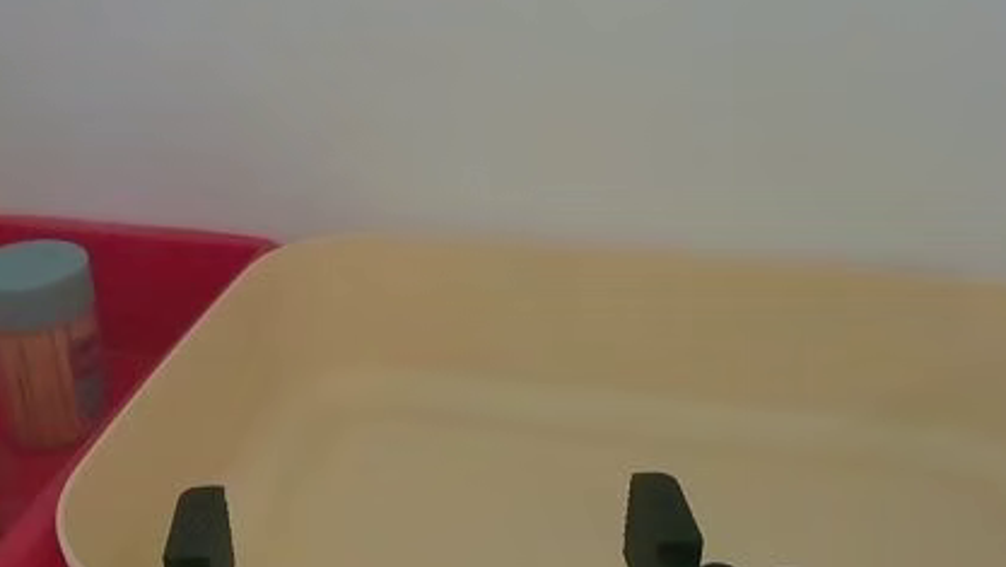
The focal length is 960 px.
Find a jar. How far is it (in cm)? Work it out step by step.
Position in the image: (32, 288)
Opposite edges: (22, 242), (59, 446)
Size in pixels = √((59 − 22)² + (446 − 242)²) = 207 px
Actual size ≈ 9.0 cm
Depth = focal length × actual size ÷ size in pixels = 960 × 9.0 ÷ 207 = 41.7 cm
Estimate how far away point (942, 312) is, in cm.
40.2
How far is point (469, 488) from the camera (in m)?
0.40
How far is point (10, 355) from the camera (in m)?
0.39
